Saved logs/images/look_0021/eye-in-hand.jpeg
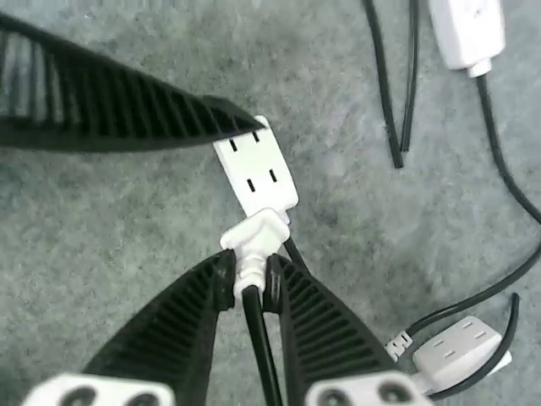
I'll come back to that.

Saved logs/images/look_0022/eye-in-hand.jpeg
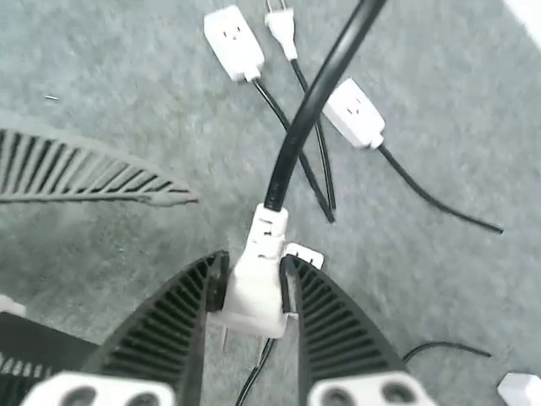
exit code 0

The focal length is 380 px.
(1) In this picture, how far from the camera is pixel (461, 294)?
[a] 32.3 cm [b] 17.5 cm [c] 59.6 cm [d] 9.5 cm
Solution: a
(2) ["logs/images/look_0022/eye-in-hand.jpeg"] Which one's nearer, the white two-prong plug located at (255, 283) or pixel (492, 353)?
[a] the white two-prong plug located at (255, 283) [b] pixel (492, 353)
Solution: a
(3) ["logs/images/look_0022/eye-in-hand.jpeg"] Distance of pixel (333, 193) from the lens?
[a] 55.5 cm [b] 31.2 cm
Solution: b
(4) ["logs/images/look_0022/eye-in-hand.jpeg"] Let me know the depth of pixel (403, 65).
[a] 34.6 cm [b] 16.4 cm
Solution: a
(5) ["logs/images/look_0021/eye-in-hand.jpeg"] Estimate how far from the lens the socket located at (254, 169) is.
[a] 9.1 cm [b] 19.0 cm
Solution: b
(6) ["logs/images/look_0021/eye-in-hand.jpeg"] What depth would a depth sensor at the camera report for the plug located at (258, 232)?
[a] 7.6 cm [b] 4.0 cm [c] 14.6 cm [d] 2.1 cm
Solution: c
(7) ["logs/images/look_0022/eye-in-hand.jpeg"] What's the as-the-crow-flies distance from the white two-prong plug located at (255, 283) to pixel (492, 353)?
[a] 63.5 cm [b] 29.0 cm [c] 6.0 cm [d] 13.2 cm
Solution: b
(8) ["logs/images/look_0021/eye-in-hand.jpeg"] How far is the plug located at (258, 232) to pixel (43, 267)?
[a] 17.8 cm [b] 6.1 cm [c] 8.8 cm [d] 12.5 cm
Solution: d
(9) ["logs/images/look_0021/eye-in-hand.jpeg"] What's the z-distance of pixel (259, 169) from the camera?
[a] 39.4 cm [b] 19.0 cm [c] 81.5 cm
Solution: b
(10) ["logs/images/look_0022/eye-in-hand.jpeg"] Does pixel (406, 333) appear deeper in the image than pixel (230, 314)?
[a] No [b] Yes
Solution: b
